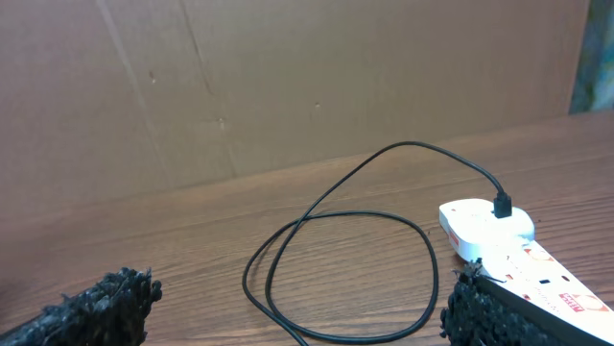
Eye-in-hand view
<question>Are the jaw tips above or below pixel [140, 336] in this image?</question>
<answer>In the image, the jaw tips are above pixel [140, 336].</answer>
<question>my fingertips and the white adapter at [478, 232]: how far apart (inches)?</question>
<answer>Around 10.1 inches to the white adapter at [478, 232].</answer>
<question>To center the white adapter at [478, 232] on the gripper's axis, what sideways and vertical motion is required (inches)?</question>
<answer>It's 6.4 inches right and 4.0 inches down.</answer>
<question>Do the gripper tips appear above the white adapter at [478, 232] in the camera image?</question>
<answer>No.</answer>
